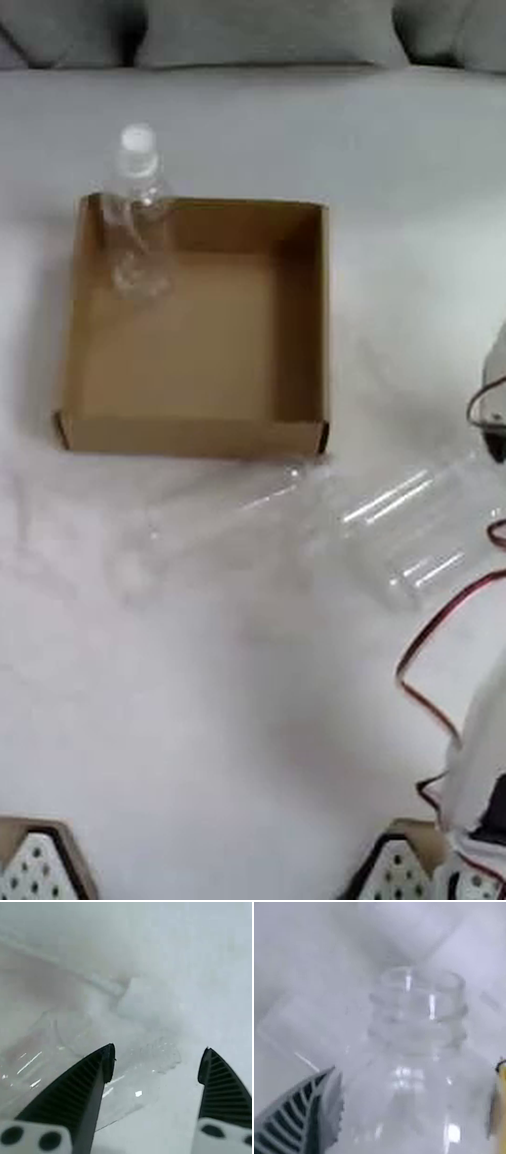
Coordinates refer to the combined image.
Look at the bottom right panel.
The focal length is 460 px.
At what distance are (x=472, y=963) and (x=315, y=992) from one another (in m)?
0.049

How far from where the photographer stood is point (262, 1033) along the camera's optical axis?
145 millimetres

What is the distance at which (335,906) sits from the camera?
0.139 metres

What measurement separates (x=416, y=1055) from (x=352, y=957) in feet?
0.117

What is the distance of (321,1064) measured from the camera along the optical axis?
0.478 ft

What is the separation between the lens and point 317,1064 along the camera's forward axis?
146mm

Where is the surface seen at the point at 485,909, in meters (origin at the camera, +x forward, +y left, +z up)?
(0.138, -0.032, 0.036)

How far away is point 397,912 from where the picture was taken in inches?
5.42

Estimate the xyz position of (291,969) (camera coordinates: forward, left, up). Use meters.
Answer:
(0.143, 0.027, 0.018)

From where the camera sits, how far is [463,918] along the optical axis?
0.456 feet

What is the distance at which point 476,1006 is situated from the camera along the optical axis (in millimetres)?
144

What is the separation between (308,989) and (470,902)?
0.056 meters

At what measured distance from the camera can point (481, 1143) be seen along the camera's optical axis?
0.133 metres

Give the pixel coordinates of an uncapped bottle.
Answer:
(418, 1148)

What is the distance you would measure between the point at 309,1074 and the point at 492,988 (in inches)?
2.49
